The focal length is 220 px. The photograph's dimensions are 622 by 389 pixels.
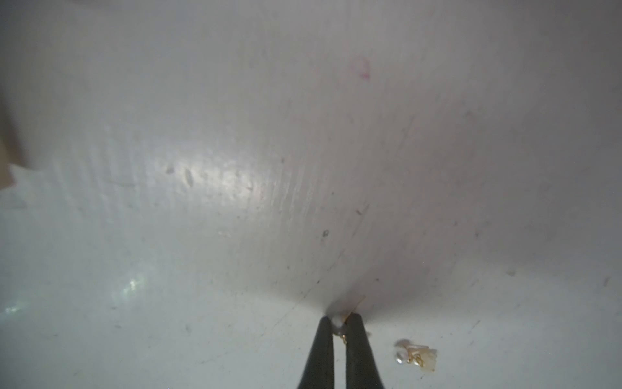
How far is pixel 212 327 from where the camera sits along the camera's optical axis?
99mm

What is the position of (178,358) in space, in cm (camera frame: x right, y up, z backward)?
(-7.0, -7.4, -10.9)

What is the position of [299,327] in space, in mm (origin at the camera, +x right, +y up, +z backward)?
(-8, -55, -101)

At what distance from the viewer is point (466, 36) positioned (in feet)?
0.16

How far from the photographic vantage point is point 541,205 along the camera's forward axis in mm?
72

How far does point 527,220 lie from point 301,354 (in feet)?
0.36

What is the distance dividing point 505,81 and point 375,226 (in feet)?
0.16

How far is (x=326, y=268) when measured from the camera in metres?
0.08

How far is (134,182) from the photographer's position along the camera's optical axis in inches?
2.48

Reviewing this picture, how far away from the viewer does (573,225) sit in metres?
0.08

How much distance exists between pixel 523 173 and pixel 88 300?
163mm

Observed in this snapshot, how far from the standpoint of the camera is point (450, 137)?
0.06 metres

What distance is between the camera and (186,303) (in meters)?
0.09

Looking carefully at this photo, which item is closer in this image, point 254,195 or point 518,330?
point 254,195

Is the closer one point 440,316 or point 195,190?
point 195,190

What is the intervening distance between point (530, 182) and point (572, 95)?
23mm

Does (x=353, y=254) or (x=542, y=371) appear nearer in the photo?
(x=353, y=254)

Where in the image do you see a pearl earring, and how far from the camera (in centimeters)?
(337, 324), 9.9 centimeters
